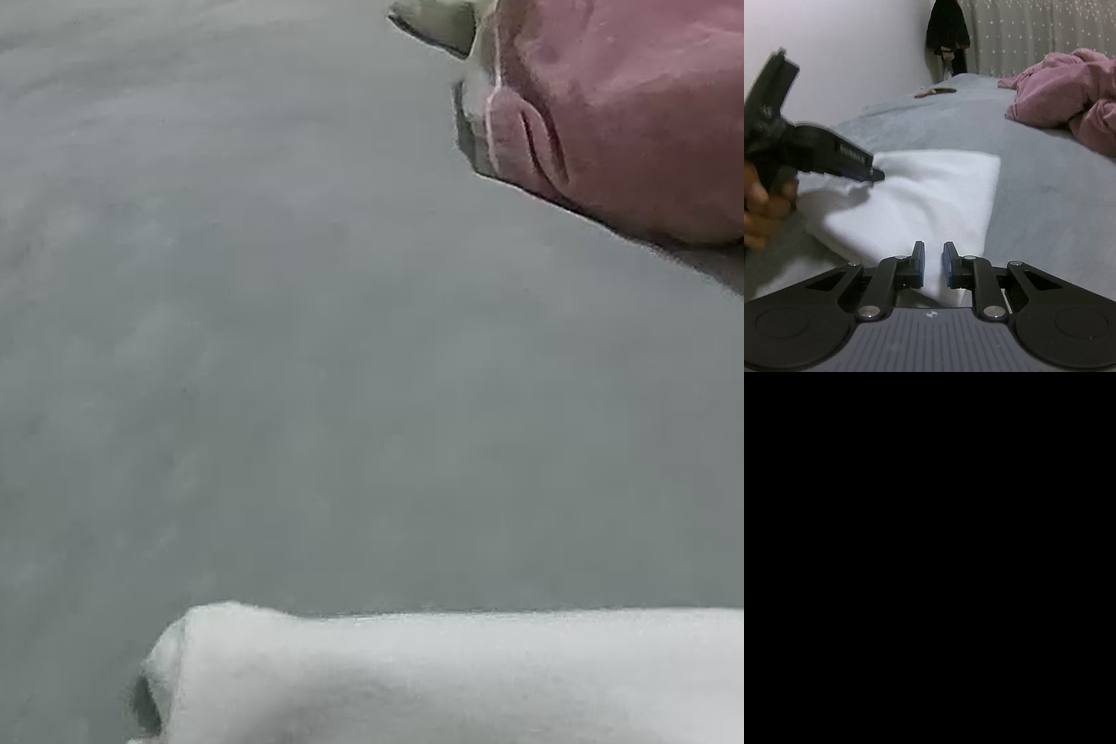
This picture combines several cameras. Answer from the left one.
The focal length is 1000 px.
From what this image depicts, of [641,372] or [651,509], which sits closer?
[651,509]

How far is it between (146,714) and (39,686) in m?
0.022

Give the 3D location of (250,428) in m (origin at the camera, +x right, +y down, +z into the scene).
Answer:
(-0.032, 0.015, 0.267)

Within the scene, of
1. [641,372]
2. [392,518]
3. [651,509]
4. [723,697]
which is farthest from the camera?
[641,372]

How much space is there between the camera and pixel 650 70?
0.461 m

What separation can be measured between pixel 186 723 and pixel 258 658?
0.016m

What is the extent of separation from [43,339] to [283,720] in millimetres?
166

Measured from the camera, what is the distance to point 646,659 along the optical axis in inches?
6.36

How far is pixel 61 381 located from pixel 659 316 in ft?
0.797

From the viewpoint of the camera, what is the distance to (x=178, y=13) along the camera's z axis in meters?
0.660

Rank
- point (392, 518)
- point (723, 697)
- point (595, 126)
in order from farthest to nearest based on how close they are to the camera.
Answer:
1. point (595, 126)
2. point (392, 518)
3. point (723, 697)

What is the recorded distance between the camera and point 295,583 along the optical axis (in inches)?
8.79

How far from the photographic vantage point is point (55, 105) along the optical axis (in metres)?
0.441

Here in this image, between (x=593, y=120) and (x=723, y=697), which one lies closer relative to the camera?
(x=723, y=697)

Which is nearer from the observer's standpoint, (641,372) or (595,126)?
(641,372)

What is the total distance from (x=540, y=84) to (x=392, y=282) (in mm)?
204

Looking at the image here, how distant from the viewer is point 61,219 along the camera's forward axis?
1.125 feet

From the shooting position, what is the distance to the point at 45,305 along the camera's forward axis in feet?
0.962

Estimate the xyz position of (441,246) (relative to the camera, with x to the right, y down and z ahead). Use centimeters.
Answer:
(2.7, -5.0, 39.7)

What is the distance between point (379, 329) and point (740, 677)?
0.189 metres

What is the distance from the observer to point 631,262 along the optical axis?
439mm

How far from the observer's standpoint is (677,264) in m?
0.451

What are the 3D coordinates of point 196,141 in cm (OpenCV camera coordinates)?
(-7.5, -10.4, 43.2)
